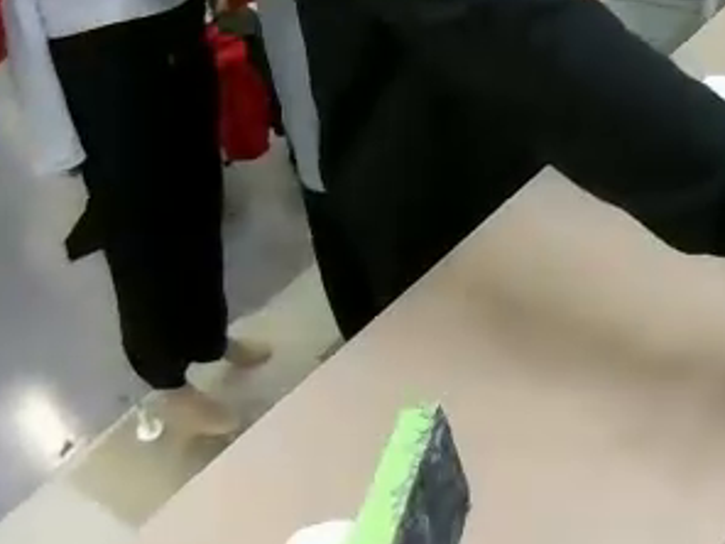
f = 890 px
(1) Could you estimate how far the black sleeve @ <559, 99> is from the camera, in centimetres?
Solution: 53.8cm
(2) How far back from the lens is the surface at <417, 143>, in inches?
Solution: 34.0in
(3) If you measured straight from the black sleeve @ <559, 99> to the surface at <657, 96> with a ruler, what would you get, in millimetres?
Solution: 62mm
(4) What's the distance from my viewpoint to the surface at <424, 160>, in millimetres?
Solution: 874mm
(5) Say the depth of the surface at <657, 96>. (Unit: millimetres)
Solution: 514mm
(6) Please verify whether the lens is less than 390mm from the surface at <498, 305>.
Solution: no
